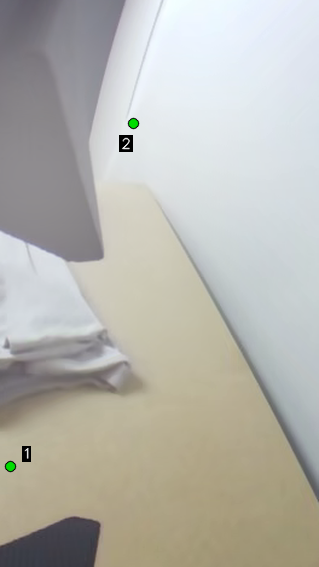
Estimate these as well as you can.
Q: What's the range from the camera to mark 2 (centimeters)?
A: About 121.0 cm.
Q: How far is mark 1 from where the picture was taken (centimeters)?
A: About 34.5 cm.
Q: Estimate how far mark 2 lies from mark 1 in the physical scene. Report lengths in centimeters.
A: About 108.8 cm.
